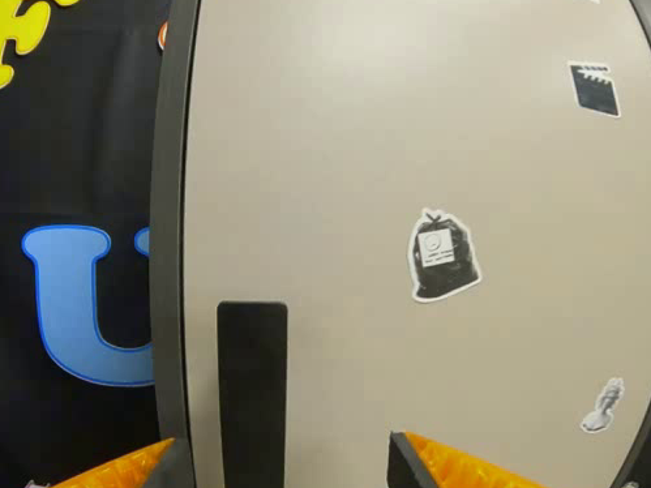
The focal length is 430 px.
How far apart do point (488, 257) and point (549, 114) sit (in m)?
0.118

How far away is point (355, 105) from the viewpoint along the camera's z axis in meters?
0.217

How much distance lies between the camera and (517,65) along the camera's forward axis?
23.5cm

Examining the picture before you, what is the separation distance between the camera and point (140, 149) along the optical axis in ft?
2.183

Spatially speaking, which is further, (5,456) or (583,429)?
(5,456)

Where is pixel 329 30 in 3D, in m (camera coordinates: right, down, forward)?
(0.005, -0.139, 0.215)

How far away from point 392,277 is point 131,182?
0.583m

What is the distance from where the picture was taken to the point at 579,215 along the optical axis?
0.243 metres

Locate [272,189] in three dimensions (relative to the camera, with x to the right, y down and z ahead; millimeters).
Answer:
(-26, -31, 210)

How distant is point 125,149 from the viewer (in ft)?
2.157

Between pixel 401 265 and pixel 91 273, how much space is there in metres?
0.575

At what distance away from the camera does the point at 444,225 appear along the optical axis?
0.742ft

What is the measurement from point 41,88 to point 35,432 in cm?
71.7

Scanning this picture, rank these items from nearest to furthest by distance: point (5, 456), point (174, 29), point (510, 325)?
1. point (174, 29)
2. point (510, 325)
3. point (5, 456)

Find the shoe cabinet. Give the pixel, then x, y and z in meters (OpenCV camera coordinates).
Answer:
(437, 205), at (0.061, -0.024, 0.225)

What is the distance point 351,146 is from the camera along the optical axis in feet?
0.712

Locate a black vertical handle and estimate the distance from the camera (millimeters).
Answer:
(252, 411), 207 millimeters

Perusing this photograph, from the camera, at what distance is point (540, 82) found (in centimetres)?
23.8

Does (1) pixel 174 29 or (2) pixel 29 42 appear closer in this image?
(1) pixel 174 29
